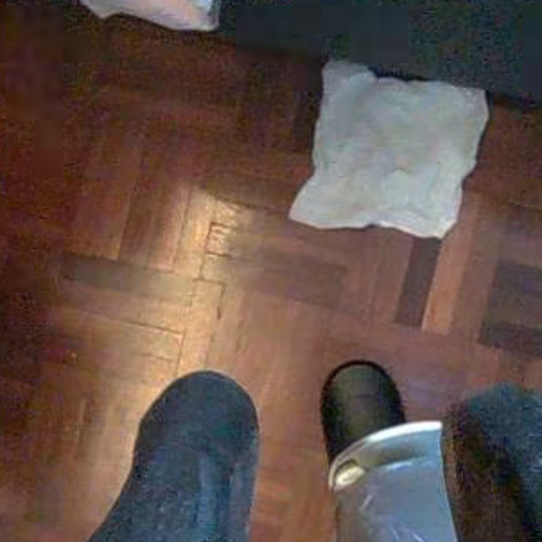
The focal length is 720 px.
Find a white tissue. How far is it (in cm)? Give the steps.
Location: (393, 153)
Endpoints: (315, 138), (465, 175)
Size in pixels = √((465 − 315)² + (175 − 138)²) = 154 px
Actual size ≈ 13.7 cm
Depth = focal length × actual size / size in pixels = 720 × 13.7 / 154 = 64.1 cm
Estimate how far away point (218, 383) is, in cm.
9.6
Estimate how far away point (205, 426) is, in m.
0.083
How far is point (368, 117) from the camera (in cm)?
63.8
